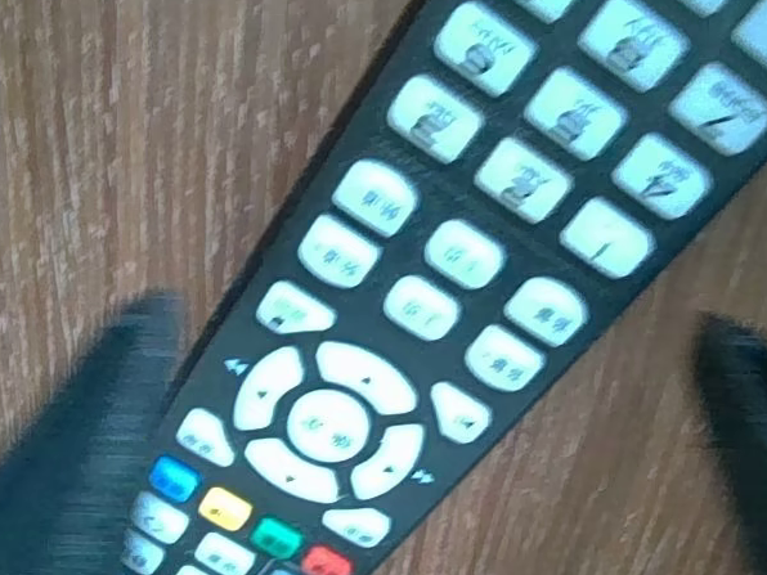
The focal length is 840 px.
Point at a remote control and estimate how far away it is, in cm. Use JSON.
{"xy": [646, 17], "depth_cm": 9.5}
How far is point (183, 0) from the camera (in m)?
0.125
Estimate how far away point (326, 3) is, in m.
0.122
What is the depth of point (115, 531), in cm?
8.1
